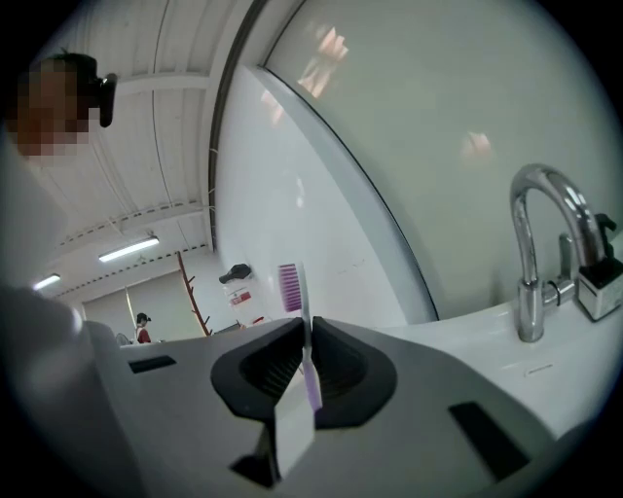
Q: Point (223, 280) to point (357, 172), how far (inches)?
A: 47 inches
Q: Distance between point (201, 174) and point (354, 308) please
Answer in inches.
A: 87 inches
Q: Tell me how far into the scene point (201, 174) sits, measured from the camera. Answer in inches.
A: 60 inches
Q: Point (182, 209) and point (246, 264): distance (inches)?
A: 73 inches
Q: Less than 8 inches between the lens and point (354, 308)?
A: nope
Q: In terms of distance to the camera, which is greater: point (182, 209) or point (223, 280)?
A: point (182, 209)
